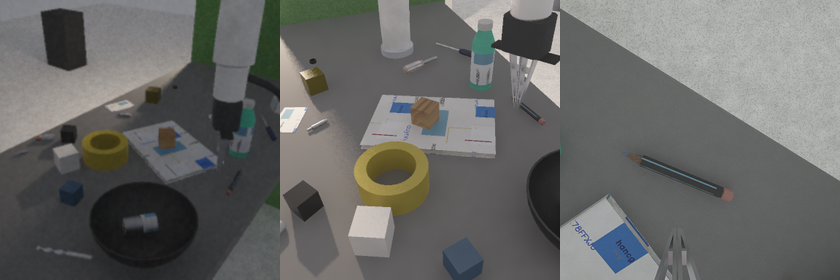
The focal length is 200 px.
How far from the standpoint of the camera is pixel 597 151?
173 mm

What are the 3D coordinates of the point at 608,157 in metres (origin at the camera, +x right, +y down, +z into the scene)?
(-0.082, 0.015, 0.175)

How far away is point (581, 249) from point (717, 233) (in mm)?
126

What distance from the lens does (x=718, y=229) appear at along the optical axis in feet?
0.655

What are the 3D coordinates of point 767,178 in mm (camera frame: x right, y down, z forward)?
(63, 36, 199)

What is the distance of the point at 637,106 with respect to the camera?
0.565ft

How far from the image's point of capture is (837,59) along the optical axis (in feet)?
2.711

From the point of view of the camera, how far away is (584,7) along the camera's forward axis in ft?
2.208

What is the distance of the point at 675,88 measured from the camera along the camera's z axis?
0.175 meters

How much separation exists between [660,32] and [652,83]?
0.654 meters

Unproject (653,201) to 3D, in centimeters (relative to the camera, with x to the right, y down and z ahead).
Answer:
(-4.3, 5.7, 18.7)

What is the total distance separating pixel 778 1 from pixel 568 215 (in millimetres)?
907

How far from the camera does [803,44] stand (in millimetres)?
800

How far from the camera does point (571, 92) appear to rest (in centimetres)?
16.3

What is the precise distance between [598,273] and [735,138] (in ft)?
0.580

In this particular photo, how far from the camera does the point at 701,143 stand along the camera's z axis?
0.606ft
